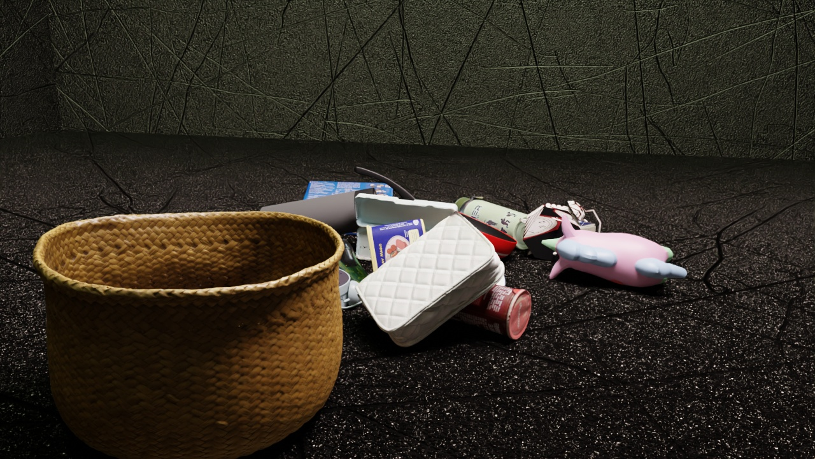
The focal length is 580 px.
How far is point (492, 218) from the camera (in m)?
1.289
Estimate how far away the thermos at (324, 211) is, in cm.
118.7
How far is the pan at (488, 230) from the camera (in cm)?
117.2
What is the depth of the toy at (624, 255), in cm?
105.0
